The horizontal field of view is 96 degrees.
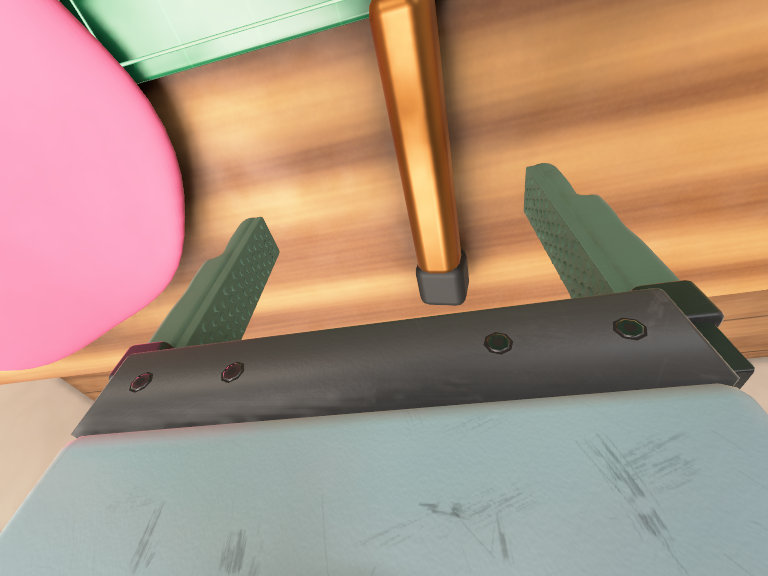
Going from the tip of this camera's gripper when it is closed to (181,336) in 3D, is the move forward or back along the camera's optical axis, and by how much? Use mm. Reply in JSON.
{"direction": "back", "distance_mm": 49}

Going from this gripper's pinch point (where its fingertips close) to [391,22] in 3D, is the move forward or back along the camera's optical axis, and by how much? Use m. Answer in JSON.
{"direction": "back", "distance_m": 0.026}

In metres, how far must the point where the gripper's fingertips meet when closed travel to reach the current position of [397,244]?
0.062

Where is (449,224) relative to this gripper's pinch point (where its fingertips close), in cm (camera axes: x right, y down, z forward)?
(3.0, 0.1, 2.4)

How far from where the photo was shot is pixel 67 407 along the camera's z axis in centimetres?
169.8

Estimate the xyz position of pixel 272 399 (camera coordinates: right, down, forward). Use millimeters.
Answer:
(-20, 20, 61)

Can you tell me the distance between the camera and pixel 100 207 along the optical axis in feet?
0.563

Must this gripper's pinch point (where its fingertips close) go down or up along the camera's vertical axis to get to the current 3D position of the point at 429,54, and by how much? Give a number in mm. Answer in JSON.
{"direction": "up", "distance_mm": 55}

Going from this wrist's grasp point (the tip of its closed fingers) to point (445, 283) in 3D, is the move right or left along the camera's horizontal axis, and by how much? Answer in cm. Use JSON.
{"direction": "right", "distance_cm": 3.2}

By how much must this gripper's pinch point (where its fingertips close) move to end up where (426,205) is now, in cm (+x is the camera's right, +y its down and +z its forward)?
(1.8, -0.7, 1.7)

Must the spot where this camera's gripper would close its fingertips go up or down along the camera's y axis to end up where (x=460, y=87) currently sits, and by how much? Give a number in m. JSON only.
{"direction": "up", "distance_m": 0.057}

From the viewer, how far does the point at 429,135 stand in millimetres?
145

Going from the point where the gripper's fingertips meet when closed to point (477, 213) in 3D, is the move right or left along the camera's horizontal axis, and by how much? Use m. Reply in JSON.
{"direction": "right", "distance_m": 0.050}

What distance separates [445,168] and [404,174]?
1.9 centimetres

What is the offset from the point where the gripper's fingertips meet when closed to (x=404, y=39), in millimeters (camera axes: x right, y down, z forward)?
(5, -58, -24)

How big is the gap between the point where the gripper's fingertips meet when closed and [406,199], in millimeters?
26

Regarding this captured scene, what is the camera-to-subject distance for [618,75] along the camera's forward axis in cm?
14.9

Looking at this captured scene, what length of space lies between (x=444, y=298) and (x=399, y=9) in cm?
13.5

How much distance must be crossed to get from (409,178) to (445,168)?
0.055ft

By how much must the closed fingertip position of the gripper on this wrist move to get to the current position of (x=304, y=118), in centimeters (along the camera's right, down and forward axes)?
(-4.1, -4.8, 1.5)
